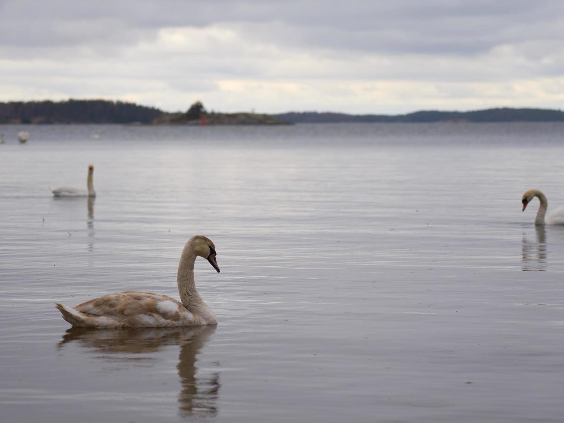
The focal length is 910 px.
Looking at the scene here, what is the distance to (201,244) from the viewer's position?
11302mm

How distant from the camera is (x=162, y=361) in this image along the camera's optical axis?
9312 mm

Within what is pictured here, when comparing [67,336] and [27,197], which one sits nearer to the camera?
[67,336]

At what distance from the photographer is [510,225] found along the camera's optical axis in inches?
875

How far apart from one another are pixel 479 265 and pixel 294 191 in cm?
1798

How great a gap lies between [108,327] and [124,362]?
5.23 feet

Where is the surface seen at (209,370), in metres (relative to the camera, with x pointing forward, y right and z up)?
(8.89, -0.71, -1.55)

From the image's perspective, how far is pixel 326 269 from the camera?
49.2ft

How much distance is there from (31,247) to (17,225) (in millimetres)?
4659

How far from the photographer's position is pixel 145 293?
11.0m

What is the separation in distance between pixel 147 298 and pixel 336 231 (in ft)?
33.2

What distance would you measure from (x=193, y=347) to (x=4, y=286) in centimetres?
470

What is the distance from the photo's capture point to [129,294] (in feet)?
35.7

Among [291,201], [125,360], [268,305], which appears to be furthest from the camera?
[291,201]

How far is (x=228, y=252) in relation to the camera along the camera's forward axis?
672 inches

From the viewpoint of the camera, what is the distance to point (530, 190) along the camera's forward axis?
76.2 ft

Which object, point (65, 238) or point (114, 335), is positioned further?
point (65, 238)

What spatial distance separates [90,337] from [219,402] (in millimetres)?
3112

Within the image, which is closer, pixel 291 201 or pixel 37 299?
pixel 37 299

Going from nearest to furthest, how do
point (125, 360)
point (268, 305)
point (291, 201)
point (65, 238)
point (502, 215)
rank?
point (125, 360), point (268, 305), point (65, 238), point (502, 215), point (291, 201)

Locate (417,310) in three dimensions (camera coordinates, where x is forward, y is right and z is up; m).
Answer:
(11.59, 1.73, -1.26)

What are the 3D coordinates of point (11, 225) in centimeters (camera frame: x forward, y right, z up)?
(2236, -660, -33)

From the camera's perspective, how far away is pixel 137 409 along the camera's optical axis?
301 inches
